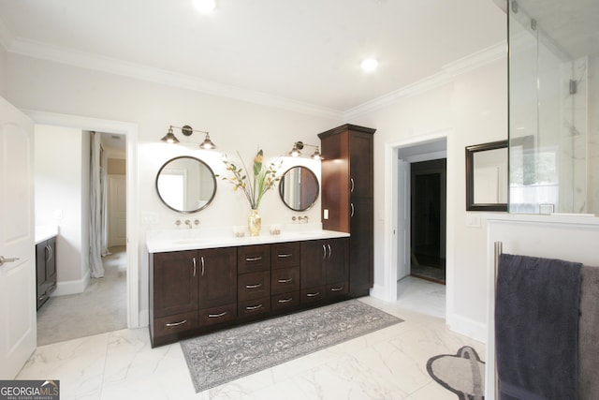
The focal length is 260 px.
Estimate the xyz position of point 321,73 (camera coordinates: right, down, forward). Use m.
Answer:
(0.24, -1.39, 2.92)

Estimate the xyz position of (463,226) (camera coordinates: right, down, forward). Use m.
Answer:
(1.71, 0.27, 2.74)

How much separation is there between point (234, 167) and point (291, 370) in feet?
7.37

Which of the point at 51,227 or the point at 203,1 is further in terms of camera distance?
the point at 51,227

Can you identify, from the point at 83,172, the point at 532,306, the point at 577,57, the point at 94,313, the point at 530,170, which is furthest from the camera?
the point at 83,172

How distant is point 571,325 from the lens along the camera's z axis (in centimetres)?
91

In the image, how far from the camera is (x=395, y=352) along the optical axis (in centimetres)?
233

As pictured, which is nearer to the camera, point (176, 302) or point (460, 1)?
point (460, 1)

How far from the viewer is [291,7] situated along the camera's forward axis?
193 cm

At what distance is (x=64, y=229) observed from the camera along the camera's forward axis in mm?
3756

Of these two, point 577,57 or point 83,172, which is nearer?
point 577,57

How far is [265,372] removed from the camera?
6.73 ft

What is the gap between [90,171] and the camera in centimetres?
461

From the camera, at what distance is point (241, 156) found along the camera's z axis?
3.37 meters

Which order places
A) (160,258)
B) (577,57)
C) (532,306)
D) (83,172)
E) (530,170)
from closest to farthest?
1. (532,306)
2. (530,170)
3. (577,57)
4. (160,258)
5. (83,172)

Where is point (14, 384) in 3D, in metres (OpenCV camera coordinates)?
(-1.98, 1.28, 1.83)

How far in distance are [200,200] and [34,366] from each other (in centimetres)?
191

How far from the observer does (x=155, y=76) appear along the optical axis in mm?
2861

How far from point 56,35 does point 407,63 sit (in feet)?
10.6

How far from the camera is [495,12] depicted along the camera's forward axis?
1974 millimetres

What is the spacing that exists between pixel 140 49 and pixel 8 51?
110cm

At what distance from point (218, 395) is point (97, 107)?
2.82 metres

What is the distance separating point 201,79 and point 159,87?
46cm
